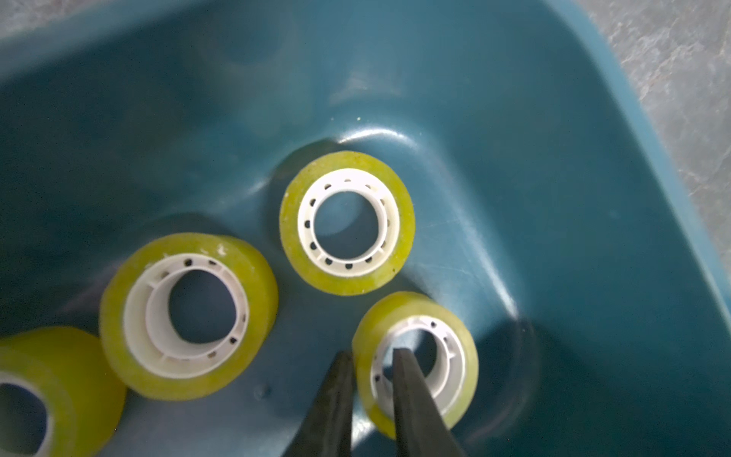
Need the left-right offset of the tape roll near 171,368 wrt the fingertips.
left 6.1 cm
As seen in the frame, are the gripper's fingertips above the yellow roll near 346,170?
no
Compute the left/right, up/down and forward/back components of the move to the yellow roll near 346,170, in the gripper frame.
left 0.8 cm, then up 6.2 cm, then forward 2.8 cm
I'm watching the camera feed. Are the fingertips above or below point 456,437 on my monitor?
above
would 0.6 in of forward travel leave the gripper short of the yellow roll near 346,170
yes
